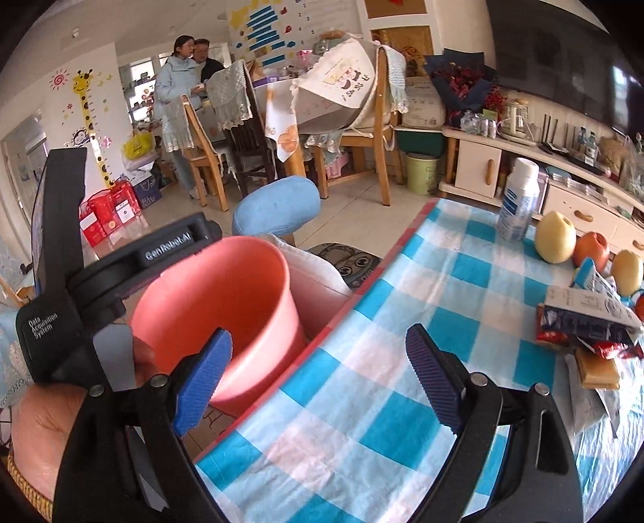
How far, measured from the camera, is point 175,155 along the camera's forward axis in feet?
5.98

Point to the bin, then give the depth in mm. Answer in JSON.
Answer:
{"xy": [226, 290], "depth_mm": 345}

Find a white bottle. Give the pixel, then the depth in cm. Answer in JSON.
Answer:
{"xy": [519, 201], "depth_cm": 27.0}

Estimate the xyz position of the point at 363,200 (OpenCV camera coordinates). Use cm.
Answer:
(27.7, -38.5, 146.9)

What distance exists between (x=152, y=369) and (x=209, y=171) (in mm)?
2075

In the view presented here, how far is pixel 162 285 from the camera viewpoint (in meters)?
0.29

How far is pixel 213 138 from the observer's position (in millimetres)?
1481

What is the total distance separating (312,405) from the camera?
189mm

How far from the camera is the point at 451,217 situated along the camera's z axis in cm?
38.9

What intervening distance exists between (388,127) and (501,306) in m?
1.37

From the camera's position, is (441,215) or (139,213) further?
(139,213)

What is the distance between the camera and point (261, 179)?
72.72 inches

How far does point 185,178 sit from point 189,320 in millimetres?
2077

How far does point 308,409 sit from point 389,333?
4.35 inches

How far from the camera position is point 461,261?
0.30 m

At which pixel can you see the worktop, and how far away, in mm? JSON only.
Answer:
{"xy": [362, 402], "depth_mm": 186}

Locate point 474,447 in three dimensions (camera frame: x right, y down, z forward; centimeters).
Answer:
(4.0, 4.7, 4.0)

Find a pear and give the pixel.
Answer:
(556, 237)

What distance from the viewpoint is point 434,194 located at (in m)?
1.38

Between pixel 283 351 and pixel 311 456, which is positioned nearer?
pixel 311 456

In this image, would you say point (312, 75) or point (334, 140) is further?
point (334, 140)
